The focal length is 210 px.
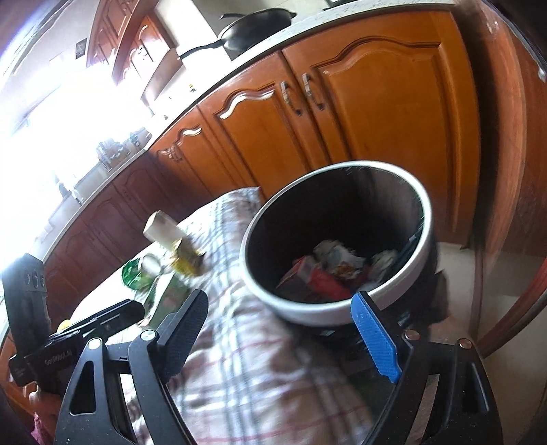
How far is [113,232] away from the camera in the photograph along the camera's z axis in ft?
3.927

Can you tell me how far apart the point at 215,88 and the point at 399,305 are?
80.0 centimetres

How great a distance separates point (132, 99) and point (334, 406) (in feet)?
7.634

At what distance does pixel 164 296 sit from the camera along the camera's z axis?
230mm

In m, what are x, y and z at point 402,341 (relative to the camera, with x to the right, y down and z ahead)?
(0.050, 0.043, 0.066)

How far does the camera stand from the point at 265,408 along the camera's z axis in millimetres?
110

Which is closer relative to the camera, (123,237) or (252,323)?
(252,323)

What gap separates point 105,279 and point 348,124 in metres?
1.741

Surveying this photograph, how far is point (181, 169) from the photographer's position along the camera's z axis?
1184 mm

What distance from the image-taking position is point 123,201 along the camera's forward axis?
122.7 cm

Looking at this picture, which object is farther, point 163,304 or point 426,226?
point 163,304

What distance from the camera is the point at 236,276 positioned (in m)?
0.222

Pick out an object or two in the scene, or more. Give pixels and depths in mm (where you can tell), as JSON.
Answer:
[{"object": "red milk carton", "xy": [314, 277], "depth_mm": 237}, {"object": "bin", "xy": [321, 313], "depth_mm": 142}, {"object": "black pan", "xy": [253, 25]}]

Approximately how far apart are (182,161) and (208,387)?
1216mm

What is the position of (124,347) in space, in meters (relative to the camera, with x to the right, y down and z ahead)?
(-0.063, 0.047, 0.061)

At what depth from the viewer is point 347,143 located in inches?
21.12

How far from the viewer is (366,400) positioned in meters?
0.129

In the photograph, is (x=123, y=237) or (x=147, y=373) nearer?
(x=147, y=373)
